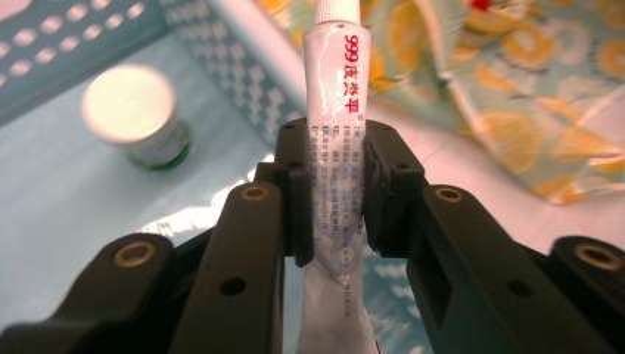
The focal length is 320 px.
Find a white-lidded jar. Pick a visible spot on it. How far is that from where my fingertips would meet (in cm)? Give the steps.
Where the fingertips would meet: pixel (326, 163), depth ≈ 10.8 cm
White-lidded jar: pixel (128, 98), depth ≈ 15.5 cm
Ahead = object depth − fingertip depth = 15.5 − 10.8 = 4.7 cm
Right of the fingertips ≈ -9.4 cm
Down from the fingertips ≈ -3.4 cm
Total distance = √(ahead² + right² + down²) = √(4.7² + (-9.4)² + (-3.4)²) = 11.0 cm
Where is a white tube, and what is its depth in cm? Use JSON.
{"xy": [336, 332], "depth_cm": 8.8}
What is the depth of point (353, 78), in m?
0.088
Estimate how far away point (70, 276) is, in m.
0.181
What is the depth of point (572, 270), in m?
0.059
